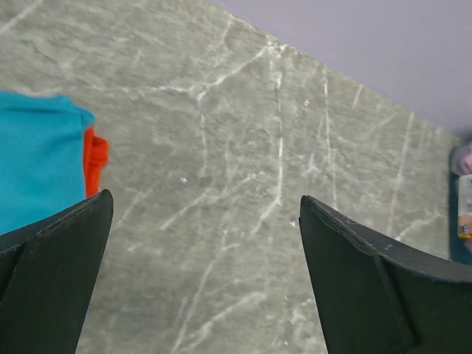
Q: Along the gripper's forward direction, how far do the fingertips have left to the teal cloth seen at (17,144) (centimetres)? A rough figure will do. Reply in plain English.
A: Along the gripper's pointing direction, the teal cloth seen at (17,144) lies ahead of the fingertips by 9 cm.
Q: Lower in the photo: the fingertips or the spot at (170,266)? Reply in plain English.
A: In the photo, the spot at (170,266) appears lower than the fingertips.
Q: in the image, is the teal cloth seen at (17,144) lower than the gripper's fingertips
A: No.
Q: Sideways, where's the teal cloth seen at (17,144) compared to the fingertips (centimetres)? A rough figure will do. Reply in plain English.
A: To be in line with the teal cloth seen at (17,144), the fingertips should slide 15 cm left.
